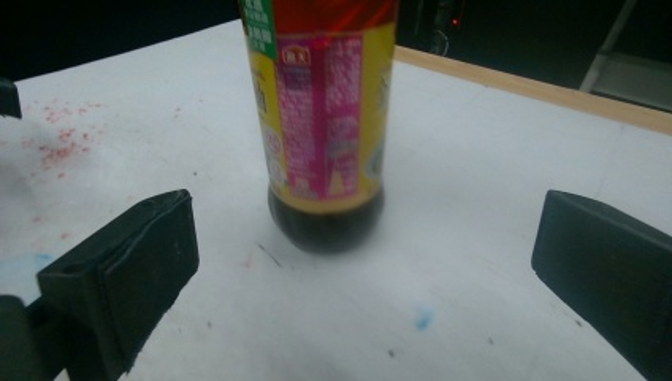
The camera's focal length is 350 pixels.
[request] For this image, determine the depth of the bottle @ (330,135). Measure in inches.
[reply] approx. 5.5 inches
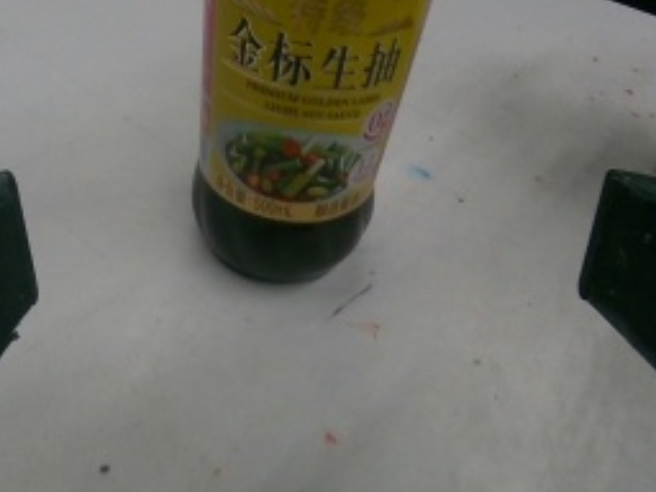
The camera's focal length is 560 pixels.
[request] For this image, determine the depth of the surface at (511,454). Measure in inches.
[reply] approx. 8.3 inches
